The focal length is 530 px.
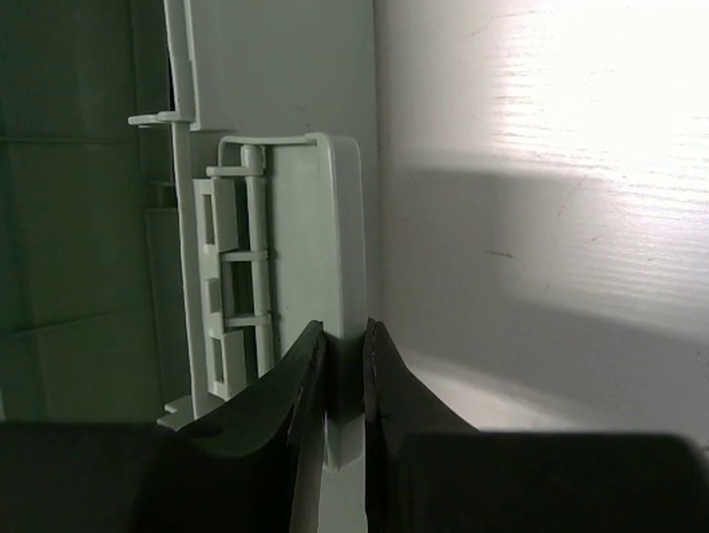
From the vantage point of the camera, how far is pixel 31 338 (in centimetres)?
21.5

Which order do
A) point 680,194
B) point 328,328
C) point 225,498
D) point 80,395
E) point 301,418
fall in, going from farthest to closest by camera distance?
point 80,395, point 680,194, point 328,328, point 301,418, point 225,498

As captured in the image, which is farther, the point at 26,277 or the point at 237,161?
the point at 26,277

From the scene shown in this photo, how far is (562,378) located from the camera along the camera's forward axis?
20.3 centimetres

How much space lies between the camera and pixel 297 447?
2.79 inches

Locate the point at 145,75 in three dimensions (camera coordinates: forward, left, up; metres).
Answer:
(0.242, 0.095, 0.087)

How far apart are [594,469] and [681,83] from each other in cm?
17.2

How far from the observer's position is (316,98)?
17.7 centimetres

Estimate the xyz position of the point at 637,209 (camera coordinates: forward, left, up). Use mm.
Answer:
(176, -97, 20)

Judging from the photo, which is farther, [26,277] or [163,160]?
[163,160]

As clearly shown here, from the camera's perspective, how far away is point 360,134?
222 mm

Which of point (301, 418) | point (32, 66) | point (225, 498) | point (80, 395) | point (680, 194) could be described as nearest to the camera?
point (225, 498)

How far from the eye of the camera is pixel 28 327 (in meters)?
0.214

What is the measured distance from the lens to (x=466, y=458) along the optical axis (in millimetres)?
33

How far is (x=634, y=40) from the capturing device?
0.168 m

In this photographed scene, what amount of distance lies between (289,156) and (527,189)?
0.356 ft

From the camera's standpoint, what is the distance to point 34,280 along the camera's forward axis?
213 millimetres

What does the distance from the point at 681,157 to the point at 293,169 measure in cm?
12.6

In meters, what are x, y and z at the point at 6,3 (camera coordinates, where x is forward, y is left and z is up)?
(0.200, 0.130, 0.098)

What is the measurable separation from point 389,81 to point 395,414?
183 millimetres

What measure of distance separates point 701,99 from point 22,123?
0.241 meters

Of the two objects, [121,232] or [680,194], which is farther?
[121,232]

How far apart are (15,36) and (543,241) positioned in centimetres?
21.6
